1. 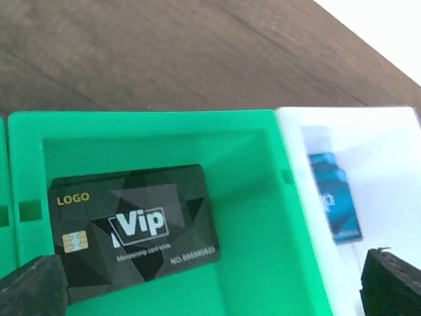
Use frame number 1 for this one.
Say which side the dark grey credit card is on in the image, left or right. Left
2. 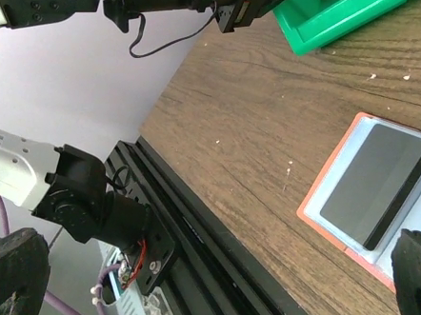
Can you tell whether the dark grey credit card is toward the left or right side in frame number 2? Right
